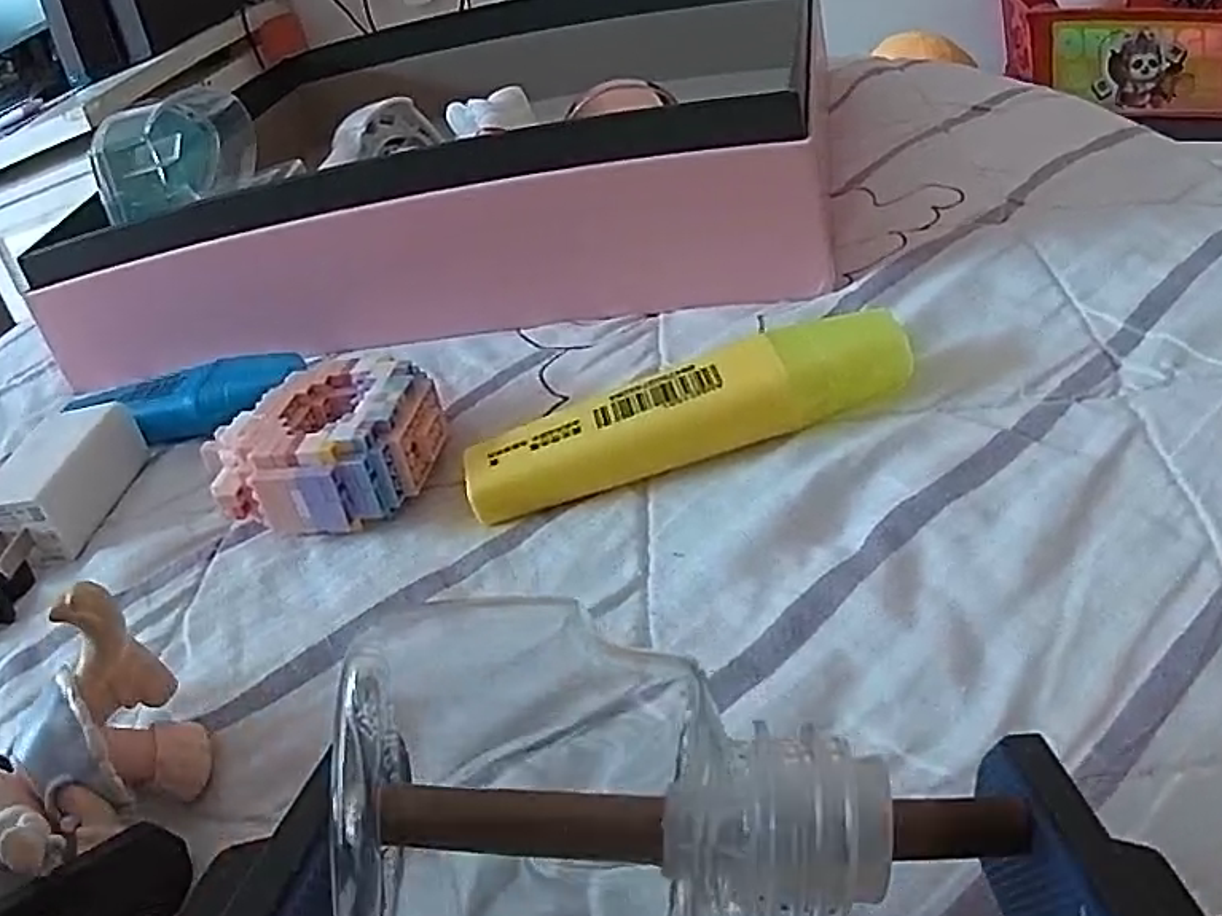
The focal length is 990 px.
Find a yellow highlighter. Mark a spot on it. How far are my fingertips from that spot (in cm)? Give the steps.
Where the fingertips would meet: pixel (689, 773), depth ~ 12.9 cm
Yellow highlighter: pixel (794, 378), depth ~ 20.9 cm
Ahead = object depth - fingertip depth = 20.9 - 12.9 = 8.0 cm
Right of the fingertips ~ 2.3 cm
Down from the fingertips ~ -6.3 cm
Straight-line distance = sqrt(ahead**2 + right**2 + down**2) = sqrt(8.0**2 + 2.3**2 + (-6.3)**2) = 10.4 cm
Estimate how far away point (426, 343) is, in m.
0.291
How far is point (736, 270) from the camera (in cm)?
26.5
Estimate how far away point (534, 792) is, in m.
0.094
